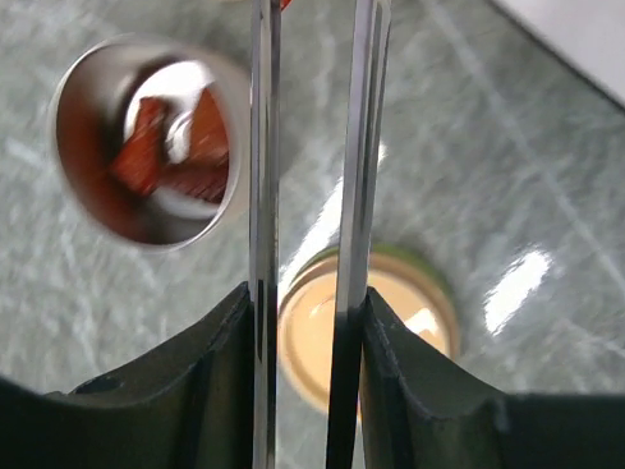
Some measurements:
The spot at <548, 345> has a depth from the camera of 30.0 cm.
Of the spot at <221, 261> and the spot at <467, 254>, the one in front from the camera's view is the spot at <467, 254>.
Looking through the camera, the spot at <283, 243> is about 33.3 cm away.
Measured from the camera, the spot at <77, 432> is 4.3 cm away.
